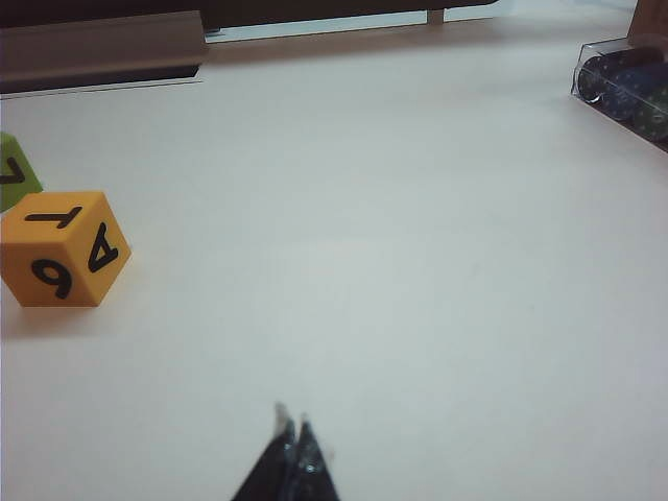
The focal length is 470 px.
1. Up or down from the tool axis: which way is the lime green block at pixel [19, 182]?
Down.
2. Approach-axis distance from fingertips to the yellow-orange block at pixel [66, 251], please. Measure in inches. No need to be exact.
~6 in.
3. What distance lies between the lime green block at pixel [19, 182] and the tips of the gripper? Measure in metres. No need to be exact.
~0.39 m.
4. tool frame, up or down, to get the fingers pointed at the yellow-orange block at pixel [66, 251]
Down.
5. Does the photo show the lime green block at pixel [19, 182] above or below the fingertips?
Above.
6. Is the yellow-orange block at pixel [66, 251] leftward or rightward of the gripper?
Left.
